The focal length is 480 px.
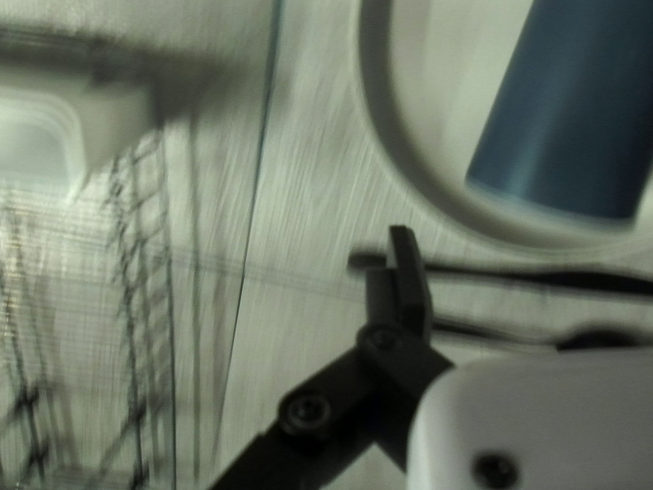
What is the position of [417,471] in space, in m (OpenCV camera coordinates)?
(0.014, 0.035, 0.075)

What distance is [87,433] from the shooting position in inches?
17.37

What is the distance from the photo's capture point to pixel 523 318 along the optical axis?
1.161 feet

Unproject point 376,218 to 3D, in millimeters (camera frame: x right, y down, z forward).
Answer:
(34, -17, 326)

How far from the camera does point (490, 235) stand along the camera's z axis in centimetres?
30.8

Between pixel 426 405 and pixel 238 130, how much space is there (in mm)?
255

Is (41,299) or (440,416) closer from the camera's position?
(440,416)

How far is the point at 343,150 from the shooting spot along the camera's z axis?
0.306 m

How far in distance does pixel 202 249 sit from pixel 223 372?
0.112m

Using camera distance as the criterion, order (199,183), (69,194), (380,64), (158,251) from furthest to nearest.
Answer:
(158,251), (199,183), (380,64), (69,194)

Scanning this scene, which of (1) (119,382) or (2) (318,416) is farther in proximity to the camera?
(1) (119,382)

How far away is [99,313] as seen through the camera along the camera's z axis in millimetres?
380

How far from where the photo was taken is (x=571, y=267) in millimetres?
331

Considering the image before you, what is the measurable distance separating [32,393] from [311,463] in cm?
41.6

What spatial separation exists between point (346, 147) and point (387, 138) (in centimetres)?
2.9

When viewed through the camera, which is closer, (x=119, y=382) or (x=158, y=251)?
(x=158, y=251)

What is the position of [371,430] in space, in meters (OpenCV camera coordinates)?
(0.010, 0.041, 0.110)

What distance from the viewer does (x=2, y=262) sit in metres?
0.365

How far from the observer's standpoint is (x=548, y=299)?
0.345 m

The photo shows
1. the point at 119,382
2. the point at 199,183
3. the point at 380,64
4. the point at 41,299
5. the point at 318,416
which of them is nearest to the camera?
the point at 318,416

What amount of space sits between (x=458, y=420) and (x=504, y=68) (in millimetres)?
249

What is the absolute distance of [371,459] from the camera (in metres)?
0.434

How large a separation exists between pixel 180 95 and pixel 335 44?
0.318 ft
